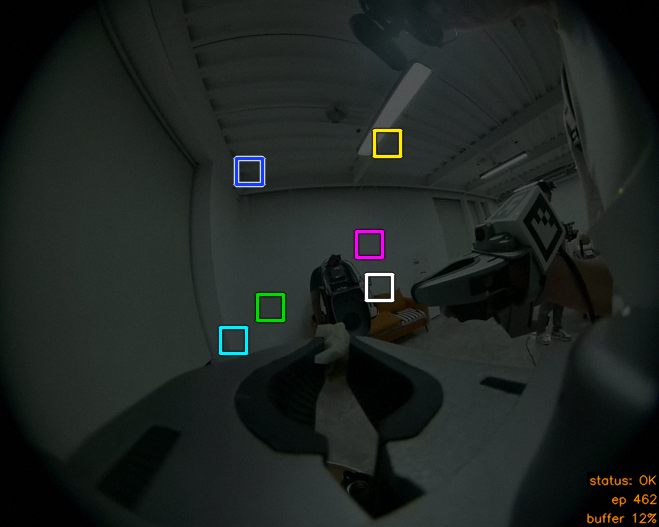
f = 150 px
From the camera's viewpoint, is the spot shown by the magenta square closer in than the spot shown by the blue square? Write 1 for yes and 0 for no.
0
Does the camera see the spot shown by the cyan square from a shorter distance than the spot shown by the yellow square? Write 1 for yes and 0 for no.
1
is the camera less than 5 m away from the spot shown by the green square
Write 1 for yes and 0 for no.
1
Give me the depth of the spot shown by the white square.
2.71 m
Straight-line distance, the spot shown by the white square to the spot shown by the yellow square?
2.38 m
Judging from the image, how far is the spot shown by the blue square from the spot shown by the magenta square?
2.33 m
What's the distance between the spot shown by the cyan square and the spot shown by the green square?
1.00 m
